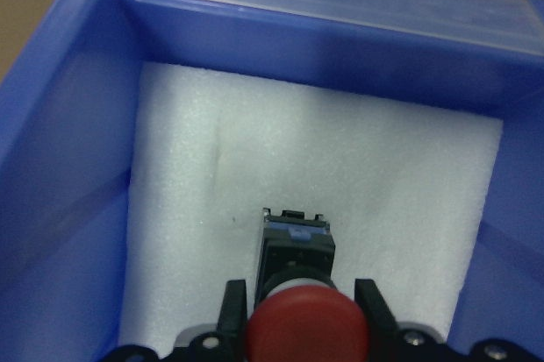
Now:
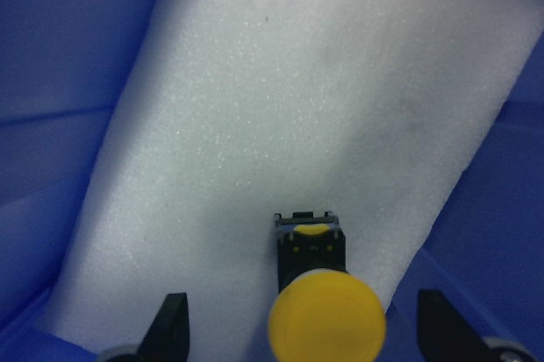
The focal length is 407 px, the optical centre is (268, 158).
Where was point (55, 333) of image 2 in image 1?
out of view
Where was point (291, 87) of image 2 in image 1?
hidden
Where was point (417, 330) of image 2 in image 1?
on the gripper
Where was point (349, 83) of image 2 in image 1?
hidden
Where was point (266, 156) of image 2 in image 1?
hidden
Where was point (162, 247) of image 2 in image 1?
out of view
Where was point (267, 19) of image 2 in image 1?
[234, 217]
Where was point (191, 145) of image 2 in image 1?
hidden
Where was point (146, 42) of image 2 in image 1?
[129, 268]
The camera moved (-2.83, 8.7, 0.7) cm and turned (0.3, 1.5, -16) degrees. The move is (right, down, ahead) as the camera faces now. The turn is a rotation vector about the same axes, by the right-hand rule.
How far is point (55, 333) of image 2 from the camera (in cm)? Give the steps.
Same point in image 1: out of view, so can't triangulate
Depth by eye ~ 21.1 cm
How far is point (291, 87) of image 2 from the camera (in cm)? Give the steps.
Same point in image 1: hidden, so can't triangulate
Depth by eye ~ 19.2 cm
